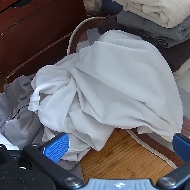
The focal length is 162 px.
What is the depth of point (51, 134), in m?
0.28
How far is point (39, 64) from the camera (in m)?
0.47
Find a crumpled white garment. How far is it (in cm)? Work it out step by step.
Pixel: (103, 90)
Edge pixels: (96, 40), (109, 136)
Size in the image = sqrt((109 - 96)**2 + (136 - 40)**2) = 97 px
Physical size ~ 18.1 cm
Distance from the camera = focal length * physical size / size in the image = 162 * 18.1 / 97 = 30.2 cm
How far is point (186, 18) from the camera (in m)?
0.29
